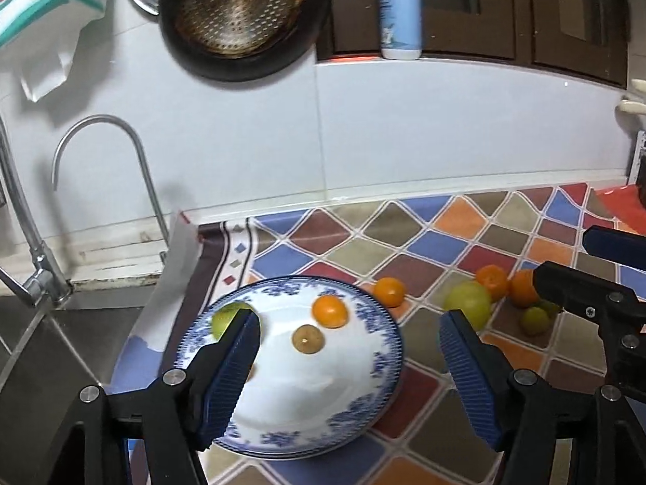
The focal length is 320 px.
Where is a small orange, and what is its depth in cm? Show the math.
Pixel: (328, 309)
Edge pixels: (311, 311), (347, 311)
Span in pixels = 347 - 311 = 36 px
True span ≈ 3.5 cm
Distance = focal length * true span / span in pixels = 320 * 3.5 / 36 = 31.1 cm
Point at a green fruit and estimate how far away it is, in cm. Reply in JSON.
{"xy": [470, 297], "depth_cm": 28.3}
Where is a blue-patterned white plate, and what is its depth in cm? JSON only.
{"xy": [299, 405], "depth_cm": 23.4}
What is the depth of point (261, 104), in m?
0.403
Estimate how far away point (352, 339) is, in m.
0.295
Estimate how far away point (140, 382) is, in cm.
25.5
